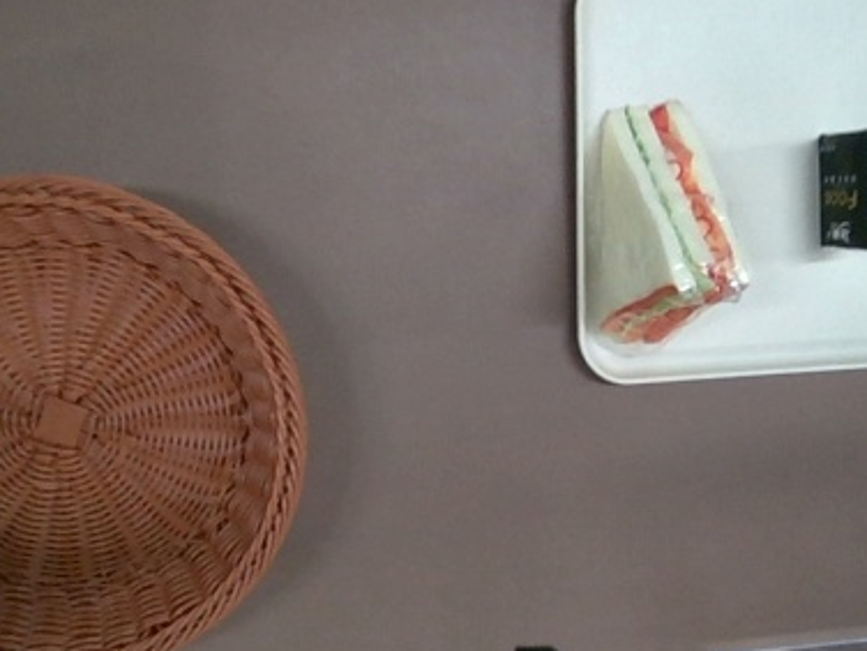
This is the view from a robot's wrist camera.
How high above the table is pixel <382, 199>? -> about 0.0 in
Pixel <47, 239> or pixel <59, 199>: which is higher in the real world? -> pixel <59, 199>
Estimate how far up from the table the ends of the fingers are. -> about 16.2 in
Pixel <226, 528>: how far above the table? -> about 1.1 in
